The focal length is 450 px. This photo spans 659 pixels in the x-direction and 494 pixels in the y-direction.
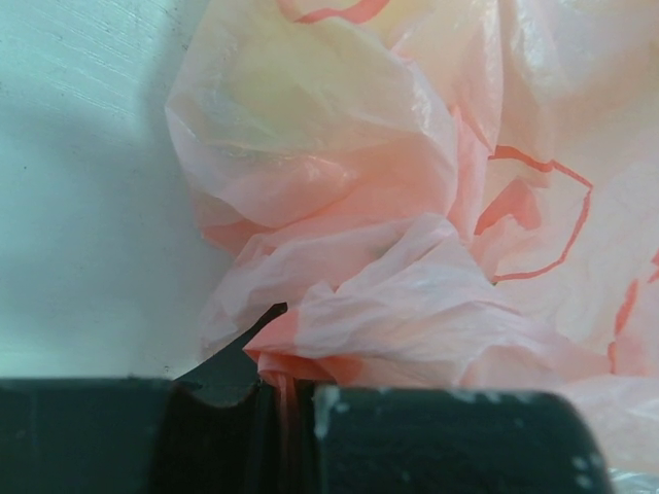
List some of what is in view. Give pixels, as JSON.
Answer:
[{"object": "pink film", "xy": [459, 206]}]

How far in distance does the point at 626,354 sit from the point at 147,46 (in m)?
0.246

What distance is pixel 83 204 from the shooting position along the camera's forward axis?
0.109m

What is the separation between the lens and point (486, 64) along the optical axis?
0.150 metres

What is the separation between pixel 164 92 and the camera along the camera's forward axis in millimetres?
106

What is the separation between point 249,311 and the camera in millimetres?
128

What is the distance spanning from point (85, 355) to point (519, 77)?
0.580 feet

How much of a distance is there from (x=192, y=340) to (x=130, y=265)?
39 mm

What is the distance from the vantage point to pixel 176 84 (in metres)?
0.106

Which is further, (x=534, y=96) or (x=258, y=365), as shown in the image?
(x=534, y=96)

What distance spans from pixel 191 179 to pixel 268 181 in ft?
0.069

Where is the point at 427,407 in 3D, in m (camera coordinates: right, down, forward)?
(0.007, 0.011, 0.032)

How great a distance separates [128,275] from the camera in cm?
12.6

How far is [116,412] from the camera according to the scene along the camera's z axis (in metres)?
0.031

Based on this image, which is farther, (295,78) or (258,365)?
(295,78)

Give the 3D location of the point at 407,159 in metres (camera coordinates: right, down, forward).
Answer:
(0.024, -0.027, 0.137)

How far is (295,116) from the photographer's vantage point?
0.399 feet

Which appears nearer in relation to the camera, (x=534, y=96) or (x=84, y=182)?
(x=84, y=182)
